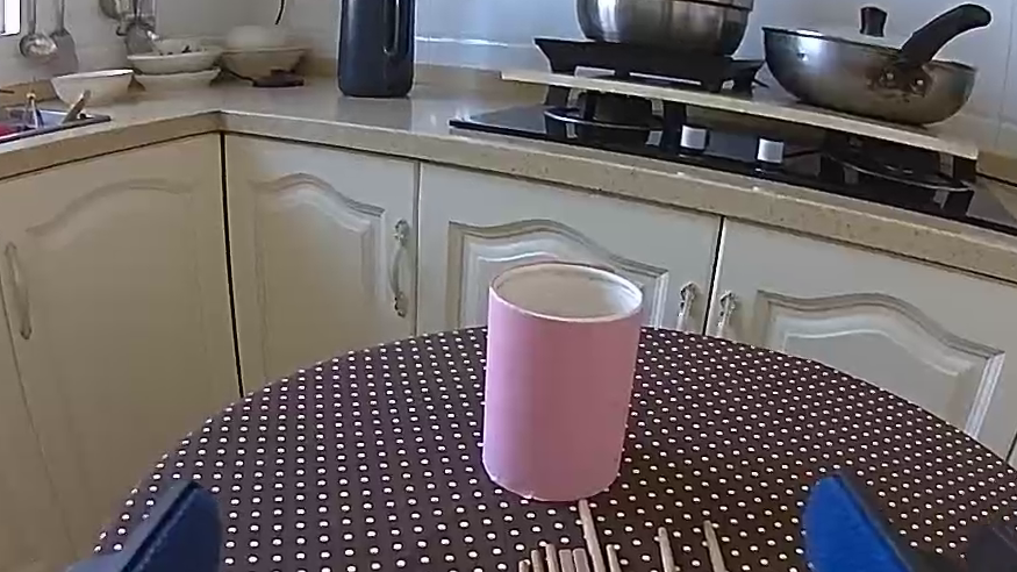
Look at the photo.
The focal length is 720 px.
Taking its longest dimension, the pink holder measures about 13.7 cm.
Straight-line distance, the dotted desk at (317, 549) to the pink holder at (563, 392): 14.7 cm.
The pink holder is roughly 7.8 cm across.
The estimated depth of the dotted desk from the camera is 33.1 cm.
